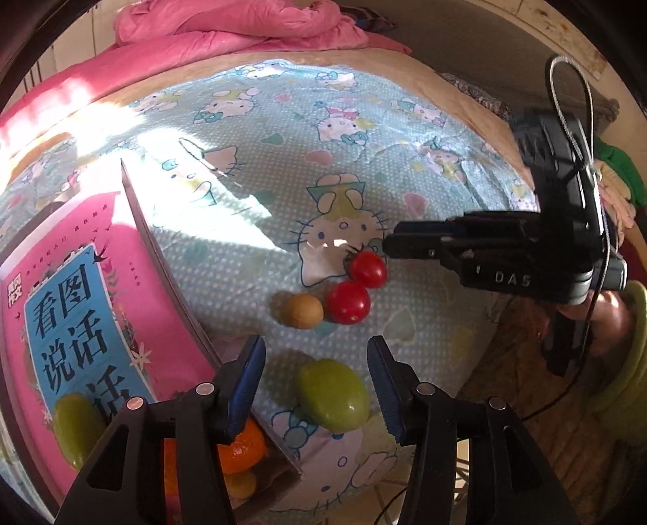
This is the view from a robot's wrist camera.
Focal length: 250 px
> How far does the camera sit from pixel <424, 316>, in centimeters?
19.1 centimeters or so.
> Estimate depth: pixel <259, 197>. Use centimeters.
Roughly 21.7 centimeters from the viewpoint.
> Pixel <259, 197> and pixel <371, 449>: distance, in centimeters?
Looks like 22.9 centimeters.
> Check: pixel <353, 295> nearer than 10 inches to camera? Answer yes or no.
Yes
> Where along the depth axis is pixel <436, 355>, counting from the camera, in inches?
I'd estimate 7.0 inches.
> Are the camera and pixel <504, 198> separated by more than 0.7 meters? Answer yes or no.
No
